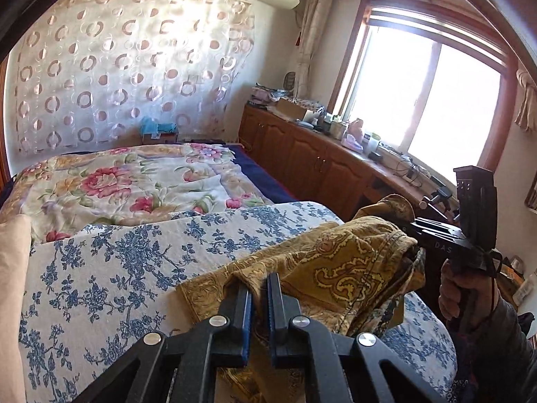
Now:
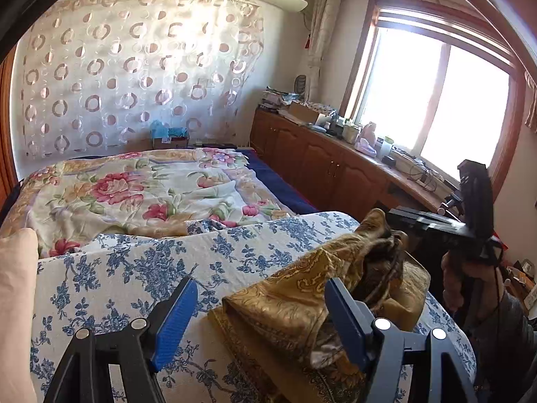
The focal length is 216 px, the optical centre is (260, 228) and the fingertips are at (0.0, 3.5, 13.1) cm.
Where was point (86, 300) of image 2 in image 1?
[72, 276]
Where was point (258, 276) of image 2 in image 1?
[225, 257]
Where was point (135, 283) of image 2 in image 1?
[115, 261]
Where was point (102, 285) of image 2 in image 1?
[86, 264]
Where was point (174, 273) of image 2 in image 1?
[149, 252]
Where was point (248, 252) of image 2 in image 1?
[218, 236]
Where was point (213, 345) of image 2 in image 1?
[179, 317]
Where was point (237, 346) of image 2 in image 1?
[199, 318]
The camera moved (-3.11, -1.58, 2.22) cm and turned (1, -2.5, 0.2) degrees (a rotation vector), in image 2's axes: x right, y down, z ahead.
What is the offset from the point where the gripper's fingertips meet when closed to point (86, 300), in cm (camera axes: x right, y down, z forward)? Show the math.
In image 1: (72, 276)
Lens distortion: too large to triangulate
Depth by eye ≈ 16.7 cm
Right of the camera ≈ -18.8 cm
Down from the camera ≈ 7.7 cm
Offset = (right, down, depth) - fingertips = (-18.8, 7.7, 16.7) - (0.0, 3.5, 13.1) = (-18.8, 4.2, 3.6) cm
Between the fingers? no
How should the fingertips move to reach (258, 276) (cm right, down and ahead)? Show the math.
In image 1: (225, 257)
Lens distortion: small
Without the rotation = (225, 257) rotated by (-1, 2.5, -0.2) degrees = (235, 261)
Shift in x = 235 - 258 = -23 px
Pixels from centre = 235 - 260 = -25 px
Depth = (focal length * move right - pixels from centre * move ahead) / shift = (216 * (-3.11) - (-25) * 2.22) / (-23) = (-671.76 - (-55.5)) / (-23) = -616.26 / (-23) = 26.8 cm
Right of the camera = (x - centre x) * depth / focal length = (258 - 260) * 26.8 / 216 = -0.2 cm
Down from the camera = (y - centre y) * depth / focal length = (276 - 228) * 26.8 / 216 = 6.0 cm
Offset = (right, down, depth) - fingertips = (-0.2, 6.0, 26.8) - (0.0, 3.5, 13.1) = (-0.2, 2.5, 13.7) cm
Between the fingers? no
